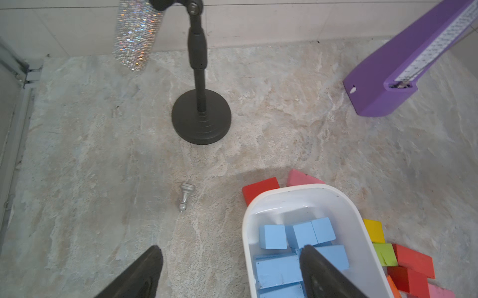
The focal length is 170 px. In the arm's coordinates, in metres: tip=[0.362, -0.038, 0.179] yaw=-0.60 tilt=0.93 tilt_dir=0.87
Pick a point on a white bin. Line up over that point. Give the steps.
White bin: at (291, 205)
Where the gripper would land: (218, 246)
Gap right in the image ≈ 0.117 m
Gap up in the image ≈ 0.054 m
Image right, in the arm's axes = (cos(yaw), sin(yaw)) = (cos(-0.60), sin(-0.60)) = (0.825, -0.565)
Image up, in the arm's axes = (-sin(yaw), cos(yaw)) = (0.565, 0.825)
Move = gap right * image right + gap up * image up = 0.117 * (0.825, -0.565) + 0.054 * (0.565, 0.825) = (0.127, -0.022) m
Goal = tip + move = (0.362, -0.038) + (0.127, -0.022) = (0.489, -0.060) m
Length of the move = sqrt(0.127^2 + (-0.022)^2) = 0.129 m
Lined up already (within 0.02 m)? 0.129 >= 0.02, so no
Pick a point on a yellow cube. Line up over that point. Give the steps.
Yellow cube: at (372, 225)
Where the gripper would land: (218, 246)
Gap right in the image ≈ 0.232 m
Gap up in the image ≈ 0.024 m
Image right, in the arm's axes = (cos(yaw), sin(yaw)) = (cos(-0.60), sin(-0.60)) = (0.825, -0.565)
Image up, in the arm's axes = (-sin(yaw), cos(yaw)) = (0.565, 0.825)
Move = gap right * image right + gap up * image up = 0.232 * (0.825, -0.565) + 0.024 * (0.565, 0.825) = (0.205, -0.111) m
Goal = tip + move = (0.362, -0.038) + (0.205, -0.111) = (0.567, -0.149) m
Length of the move = sqrt(0.205^2 + (-0.111)^2) = 0.233 m
Lined up already (within 0.02 m)? 0.233 >= 0.02, so no
